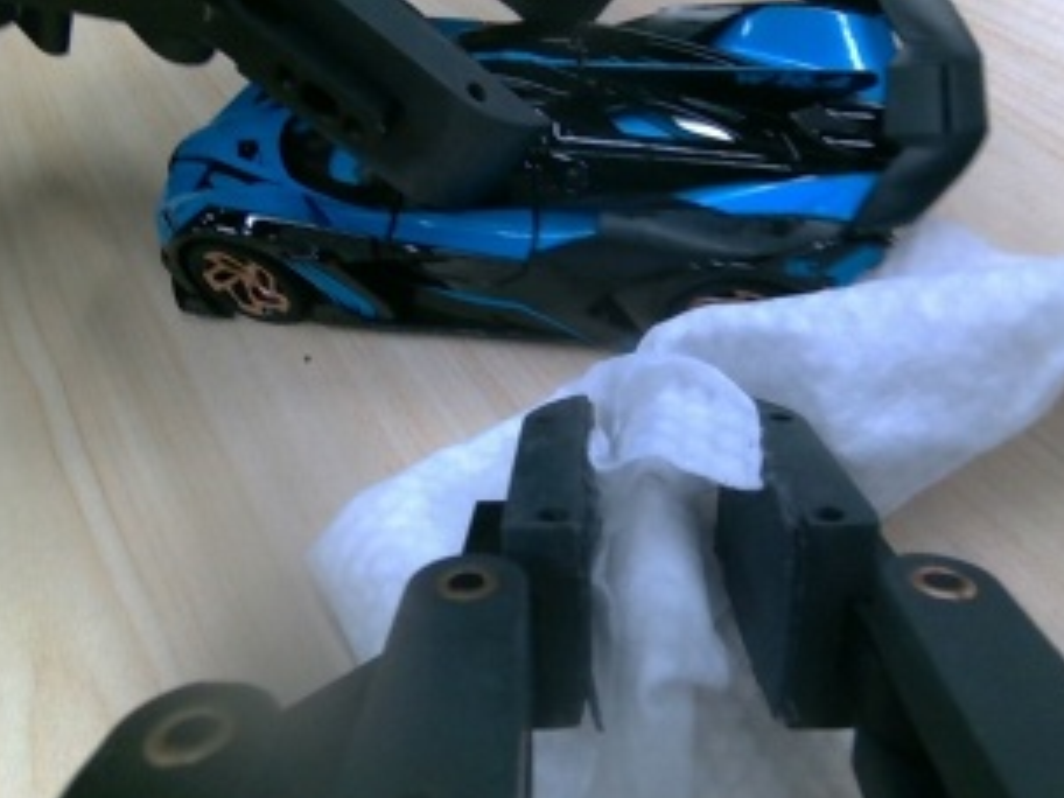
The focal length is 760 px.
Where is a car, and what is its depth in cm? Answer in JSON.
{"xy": [764, 131], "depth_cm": 11.8}
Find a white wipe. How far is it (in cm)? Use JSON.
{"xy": [922, 358], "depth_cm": 8.5}
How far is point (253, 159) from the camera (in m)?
0.141
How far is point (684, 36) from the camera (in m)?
0.136
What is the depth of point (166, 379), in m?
0.145
